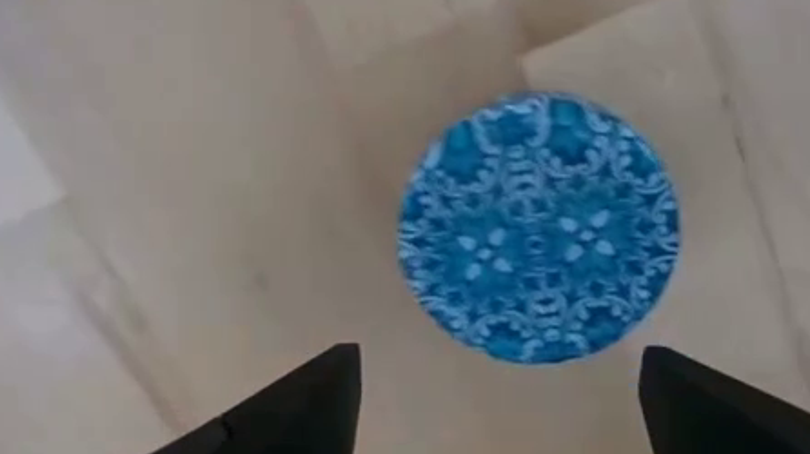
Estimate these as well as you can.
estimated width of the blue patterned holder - 2.4 inches
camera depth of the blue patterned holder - 5.1 inches
